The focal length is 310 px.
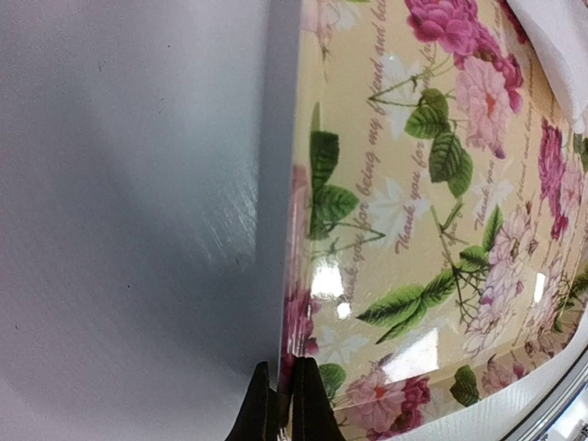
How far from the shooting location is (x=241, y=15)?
6.8 centimetres

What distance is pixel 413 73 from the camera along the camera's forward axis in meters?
0.08

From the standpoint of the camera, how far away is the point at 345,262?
3.54 inches

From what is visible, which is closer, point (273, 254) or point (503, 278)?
point (273, 254)

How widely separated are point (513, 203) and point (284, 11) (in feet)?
0.36

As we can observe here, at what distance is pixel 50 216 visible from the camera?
0.223ft

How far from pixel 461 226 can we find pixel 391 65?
0.197 feet

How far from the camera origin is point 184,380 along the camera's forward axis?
0.291 ft

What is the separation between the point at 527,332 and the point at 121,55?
22.5 centimetres

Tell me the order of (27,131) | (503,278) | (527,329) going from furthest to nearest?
(527,329) > (503,278) > (27,131)

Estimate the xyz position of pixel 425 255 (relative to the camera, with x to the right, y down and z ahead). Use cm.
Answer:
(4.7, 1.4, 9.8)

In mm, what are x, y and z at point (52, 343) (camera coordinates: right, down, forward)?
(-75, 41, 75)

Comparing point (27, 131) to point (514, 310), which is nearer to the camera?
point (27, 131)

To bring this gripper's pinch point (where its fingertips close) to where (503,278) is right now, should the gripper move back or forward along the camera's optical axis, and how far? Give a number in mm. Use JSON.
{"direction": "forward", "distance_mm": 21}

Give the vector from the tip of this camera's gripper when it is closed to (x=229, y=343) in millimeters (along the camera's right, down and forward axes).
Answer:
(-18, -13, -4)

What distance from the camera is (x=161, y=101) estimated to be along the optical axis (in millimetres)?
69

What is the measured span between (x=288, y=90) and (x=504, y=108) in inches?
3.30

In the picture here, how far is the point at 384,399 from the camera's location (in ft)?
0.36

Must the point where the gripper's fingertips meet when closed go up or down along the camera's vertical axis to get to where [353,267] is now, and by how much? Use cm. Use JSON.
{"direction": "up", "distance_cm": 3.6}

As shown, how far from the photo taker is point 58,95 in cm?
6.2

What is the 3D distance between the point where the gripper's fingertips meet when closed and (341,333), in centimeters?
2.2

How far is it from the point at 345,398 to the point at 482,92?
0.408 ft

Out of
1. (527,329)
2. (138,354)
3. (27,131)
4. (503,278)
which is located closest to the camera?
(27,131)

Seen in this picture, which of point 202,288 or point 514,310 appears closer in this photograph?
point 202,288

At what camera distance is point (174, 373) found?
87 mm

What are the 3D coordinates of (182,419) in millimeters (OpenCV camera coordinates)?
(-38, 74, 92)

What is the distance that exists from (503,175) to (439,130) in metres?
0.04
